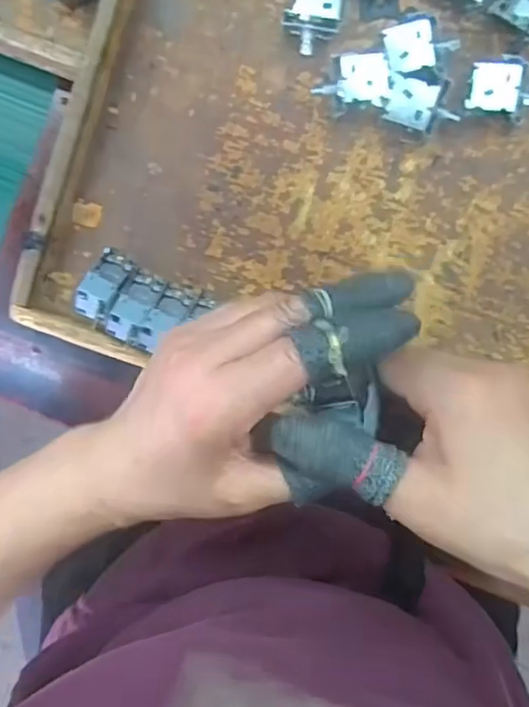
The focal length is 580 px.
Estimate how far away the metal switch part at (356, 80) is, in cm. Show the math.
Endpoints: (312, 91), (390, 91)
True size ~ 5.5 cm
Apparent size = 390 - 312 = 78 px
Distance = focal length * true size / apparent size = 580 * 5.5 / 78 = 40.9 cm
